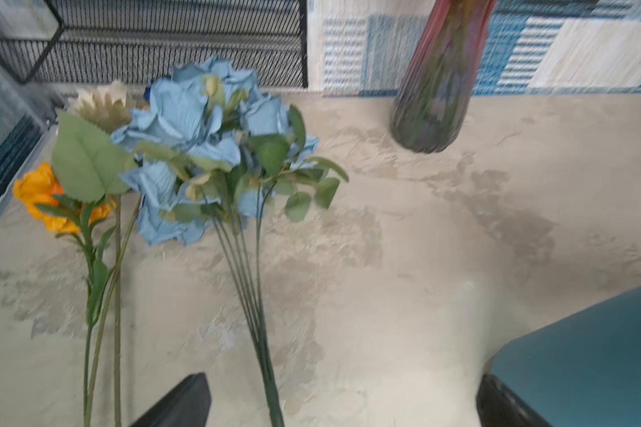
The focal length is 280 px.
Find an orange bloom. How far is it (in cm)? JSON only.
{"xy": [33, 189], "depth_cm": 27.9}
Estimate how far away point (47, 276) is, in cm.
28.3
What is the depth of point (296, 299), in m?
0.285
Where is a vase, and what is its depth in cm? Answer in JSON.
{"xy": [432, 99], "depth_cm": 35.7}
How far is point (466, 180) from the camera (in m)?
0.395
